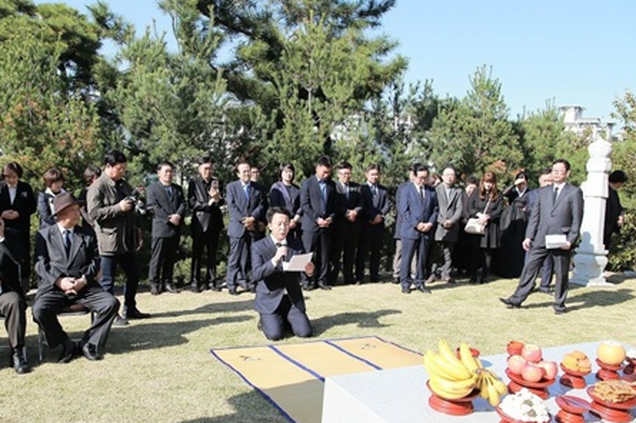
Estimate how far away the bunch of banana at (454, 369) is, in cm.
266.8
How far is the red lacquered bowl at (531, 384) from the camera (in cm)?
289.3
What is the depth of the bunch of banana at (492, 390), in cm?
273.0
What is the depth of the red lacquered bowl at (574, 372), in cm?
312.1
